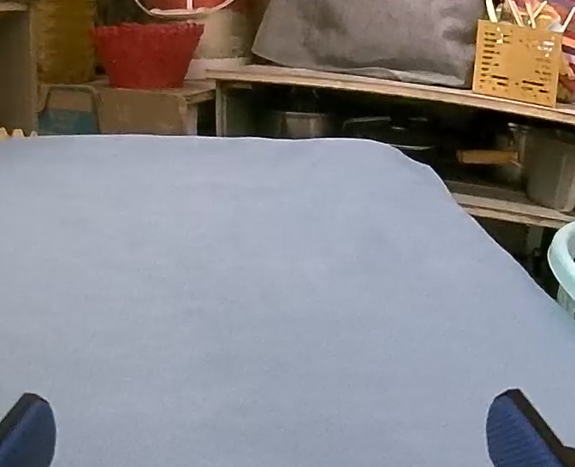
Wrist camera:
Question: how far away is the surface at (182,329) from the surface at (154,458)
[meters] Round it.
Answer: Roughly 0.09 m.

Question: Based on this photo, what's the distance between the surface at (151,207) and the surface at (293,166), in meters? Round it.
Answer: Just about 0.18 m.

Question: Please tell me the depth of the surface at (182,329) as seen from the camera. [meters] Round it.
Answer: Estimated at 0.25 m.

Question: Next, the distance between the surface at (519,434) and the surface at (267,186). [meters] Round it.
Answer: It's about 0.40 m.

